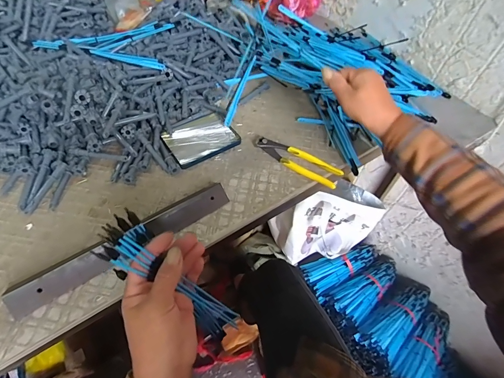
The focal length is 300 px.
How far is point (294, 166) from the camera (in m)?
0.546
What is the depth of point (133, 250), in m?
0.335
